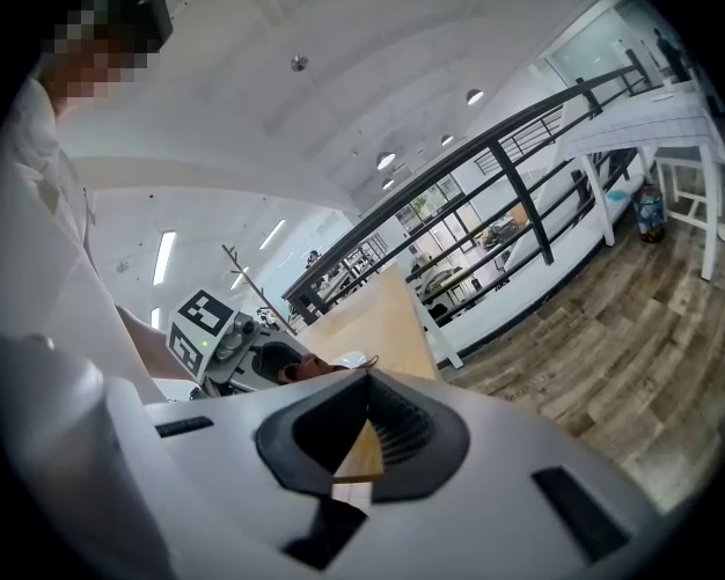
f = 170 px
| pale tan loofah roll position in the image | Not found |
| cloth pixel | (297,368) |
